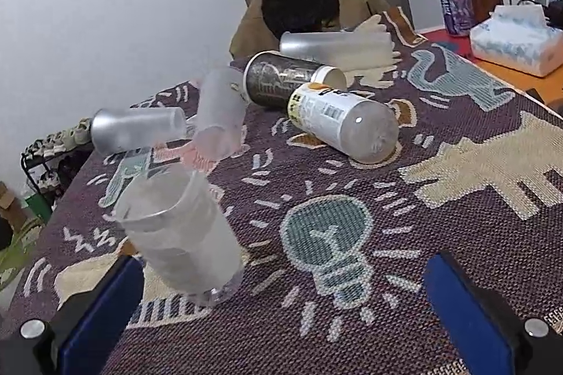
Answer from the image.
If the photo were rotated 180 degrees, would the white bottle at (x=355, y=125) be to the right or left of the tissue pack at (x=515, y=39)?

right

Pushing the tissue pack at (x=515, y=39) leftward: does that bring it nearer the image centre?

yes

